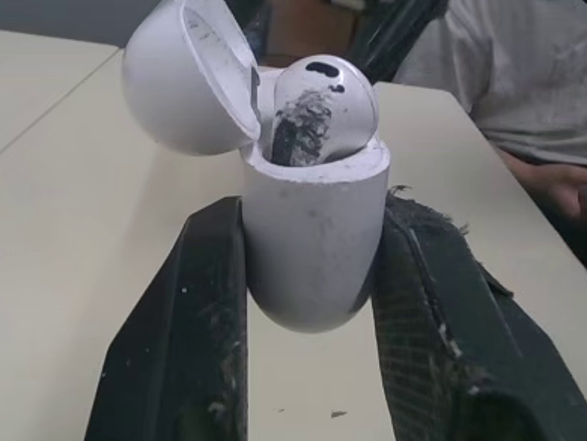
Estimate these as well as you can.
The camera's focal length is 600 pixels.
1. Would the horizontal pixel coordinate of the centre be smaller than that of the white shirt located at <575, 82>?
yes
2. To keep the white shirt located at <575, 82> in view, which half of the photo should you cover, the left or right?
left
